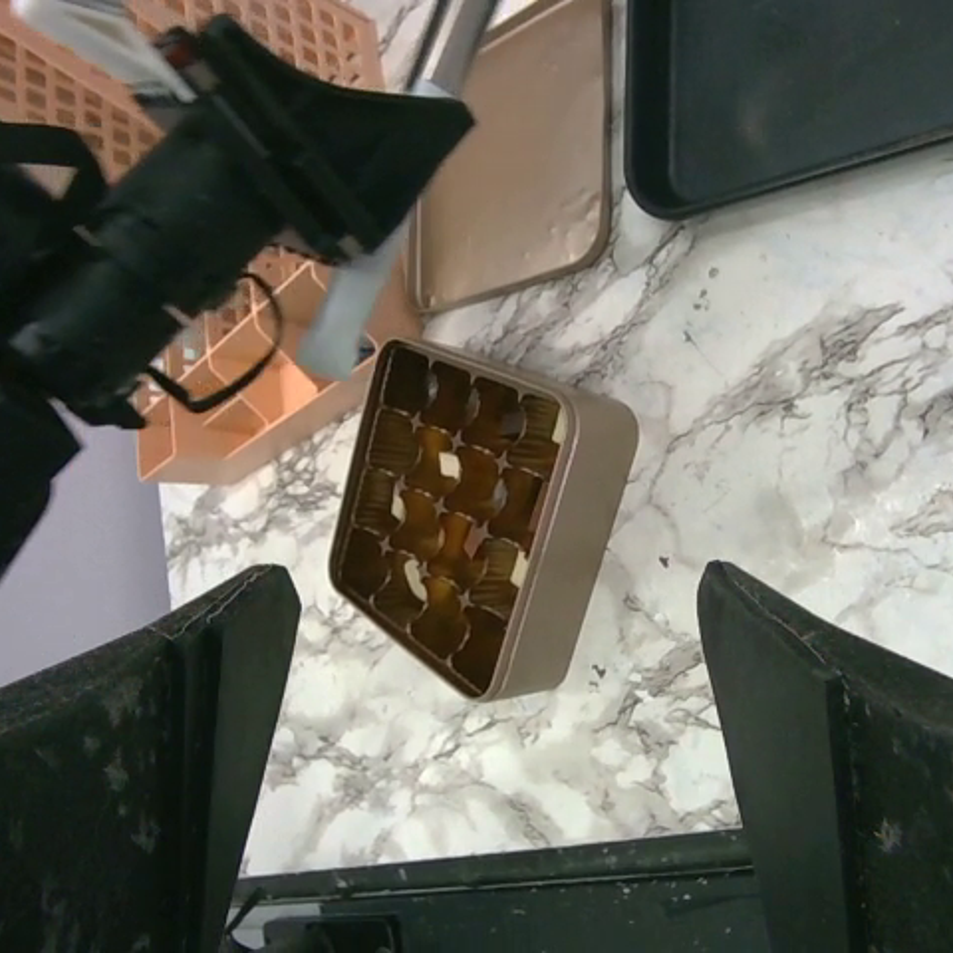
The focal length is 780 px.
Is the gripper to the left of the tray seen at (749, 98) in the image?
Yes

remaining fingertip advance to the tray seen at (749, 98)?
0.331 metres

